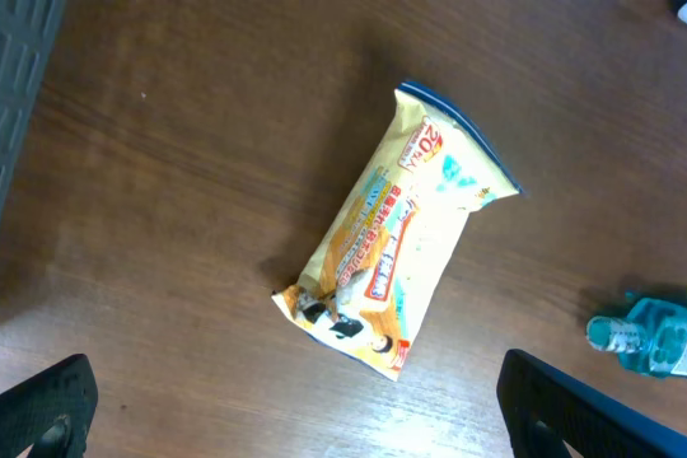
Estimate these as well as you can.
Operator: After a horizontal flip of the image, would the blue bottle @ (657,339) sit on the left side of the packet @ (356,299)?
Robot: yes
Operator: In standard pixel coordinates, does the blue bottle @ (657,339) have a smaller x-coordinate than the packet @ (356,299)?
Robot: no
